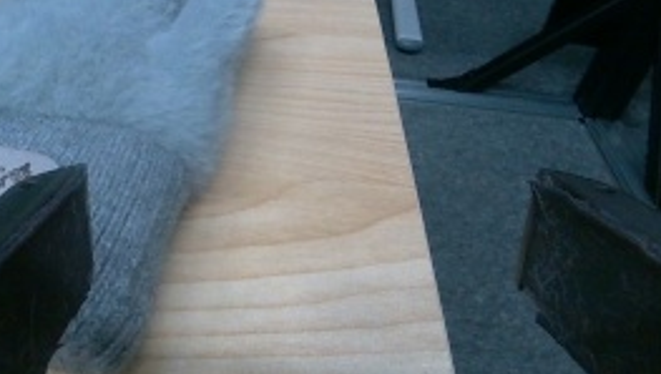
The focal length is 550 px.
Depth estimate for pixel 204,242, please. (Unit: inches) Around 6.1 in.
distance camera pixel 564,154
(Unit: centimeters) Depth: 118.6 cm.
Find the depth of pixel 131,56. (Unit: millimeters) 163 mm.
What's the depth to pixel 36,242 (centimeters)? That's 6.9 cm.
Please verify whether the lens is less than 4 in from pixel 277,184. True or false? false
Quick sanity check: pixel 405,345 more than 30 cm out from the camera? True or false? false
